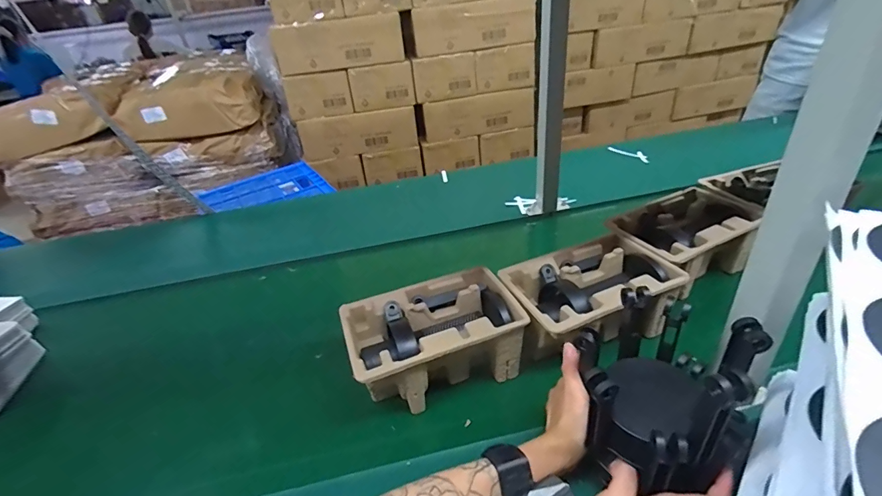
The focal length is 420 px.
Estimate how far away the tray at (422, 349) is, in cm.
58.2
